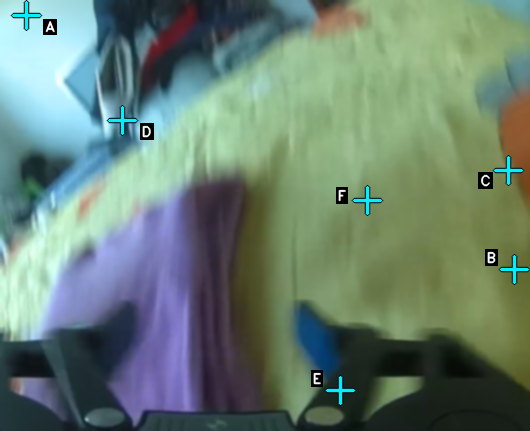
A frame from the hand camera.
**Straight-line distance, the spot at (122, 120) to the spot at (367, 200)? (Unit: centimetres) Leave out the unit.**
210.1

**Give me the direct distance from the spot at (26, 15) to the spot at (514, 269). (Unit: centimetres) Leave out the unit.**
302.4

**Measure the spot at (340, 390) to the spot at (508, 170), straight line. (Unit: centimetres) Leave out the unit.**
15.7

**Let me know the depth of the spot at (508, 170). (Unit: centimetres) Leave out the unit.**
16.2

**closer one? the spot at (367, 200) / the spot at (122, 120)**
spot at (367, 200)

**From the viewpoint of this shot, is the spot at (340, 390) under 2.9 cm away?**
no

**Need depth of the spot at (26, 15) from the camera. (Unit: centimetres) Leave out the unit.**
203.1

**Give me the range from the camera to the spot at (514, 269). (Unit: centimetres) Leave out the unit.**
13.0

